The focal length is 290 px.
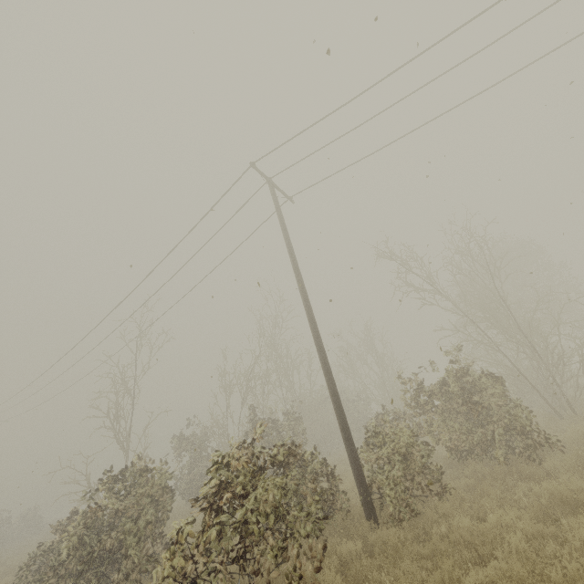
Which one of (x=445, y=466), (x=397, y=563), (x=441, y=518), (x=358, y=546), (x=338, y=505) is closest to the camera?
(x=397, y=563)

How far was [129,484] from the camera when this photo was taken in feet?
32.4

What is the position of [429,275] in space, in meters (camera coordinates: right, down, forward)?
(7.91, -0.97, 16.81)

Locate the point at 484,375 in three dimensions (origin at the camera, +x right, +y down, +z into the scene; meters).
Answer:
(6.43, 2.78, 9.73)

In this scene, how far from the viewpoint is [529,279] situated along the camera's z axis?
30750mm

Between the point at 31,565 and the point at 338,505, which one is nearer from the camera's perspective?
the point at 338,505

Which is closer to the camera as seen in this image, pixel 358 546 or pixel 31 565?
pixel 358 546

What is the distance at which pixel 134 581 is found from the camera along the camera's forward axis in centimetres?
768

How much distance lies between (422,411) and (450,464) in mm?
2116

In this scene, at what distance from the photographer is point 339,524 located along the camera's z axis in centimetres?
752

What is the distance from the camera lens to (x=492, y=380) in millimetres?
10062

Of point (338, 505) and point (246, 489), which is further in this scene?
point (338, 505)

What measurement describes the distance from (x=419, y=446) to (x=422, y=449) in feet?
0.55

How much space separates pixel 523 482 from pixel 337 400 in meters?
4.83

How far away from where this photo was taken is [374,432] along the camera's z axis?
8.73m

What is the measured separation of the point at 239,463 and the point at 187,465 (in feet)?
50.1

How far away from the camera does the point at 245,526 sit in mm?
5434

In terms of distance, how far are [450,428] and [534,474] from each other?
268 cm

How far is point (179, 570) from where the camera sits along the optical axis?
505 cm

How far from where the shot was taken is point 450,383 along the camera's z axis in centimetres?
986

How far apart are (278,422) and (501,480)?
1032 cm

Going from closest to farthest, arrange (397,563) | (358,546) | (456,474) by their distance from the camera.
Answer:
(397,563) → (358,546) → (456,474)
